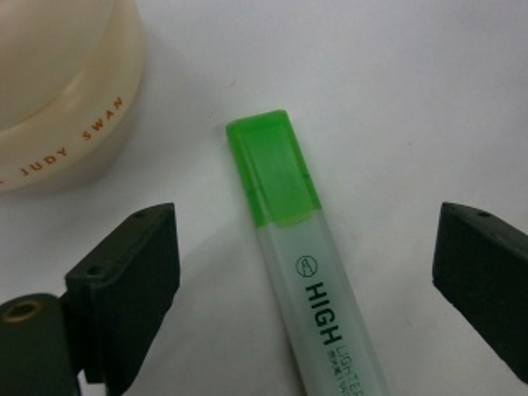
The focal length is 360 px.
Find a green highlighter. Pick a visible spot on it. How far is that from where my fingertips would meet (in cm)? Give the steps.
Where the fingertips would meet: at (309, 222), depth ≈ 11.4 cm
Green highlighter: at (329, 335), depth ≈ 11.2 cm
Ahead = object depth - fingertip depth = 11.2 - 11.4 = -0.2 cm
Right of the fingertips ≈ 0.6 cm
Down from the fingertips ≈ 3.6 cm
Distance = √(ahead² + right² + down²) = √((-0.2)² + 0.6² + 3.6²) = 3.7 cm
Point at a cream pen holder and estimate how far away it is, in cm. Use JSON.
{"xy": [37, 61], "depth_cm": 8.0}
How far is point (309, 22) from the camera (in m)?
0.160
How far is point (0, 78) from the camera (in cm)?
7.6
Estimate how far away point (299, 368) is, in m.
0.115
